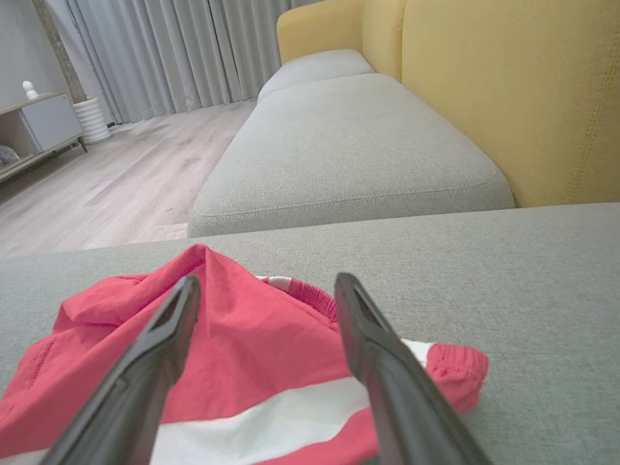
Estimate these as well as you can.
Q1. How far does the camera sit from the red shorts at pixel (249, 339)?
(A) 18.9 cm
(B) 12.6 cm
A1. A

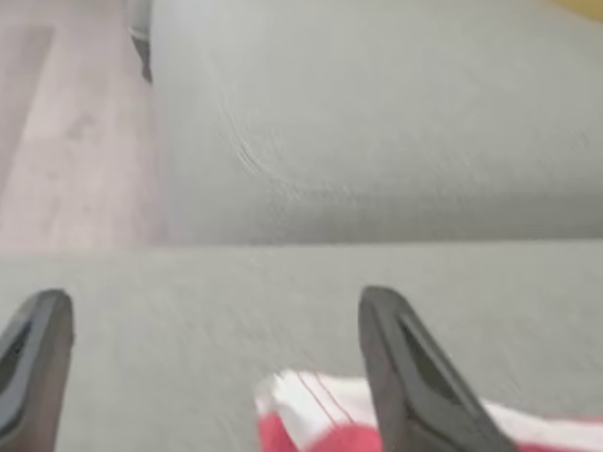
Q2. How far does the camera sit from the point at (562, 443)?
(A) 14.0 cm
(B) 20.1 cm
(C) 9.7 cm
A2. B

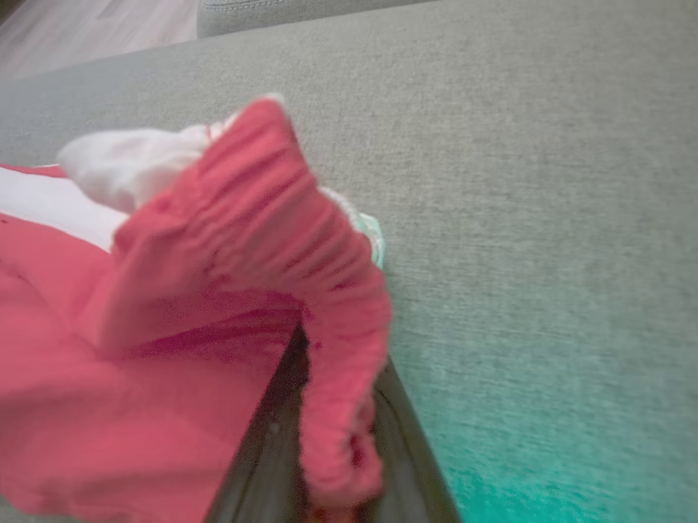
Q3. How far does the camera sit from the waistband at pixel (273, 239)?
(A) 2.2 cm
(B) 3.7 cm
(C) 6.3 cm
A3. C

